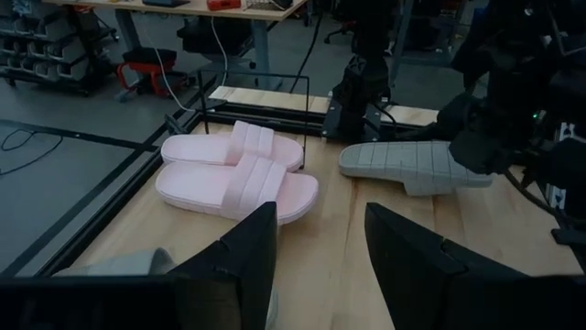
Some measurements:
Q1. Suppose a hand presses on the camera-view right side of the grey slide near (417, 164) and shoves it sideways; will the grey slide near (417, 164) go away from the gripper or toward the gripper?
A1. toward the gripper

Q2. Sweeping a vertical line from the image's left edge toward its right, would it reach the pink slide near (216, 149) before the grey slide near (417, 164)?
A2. yes

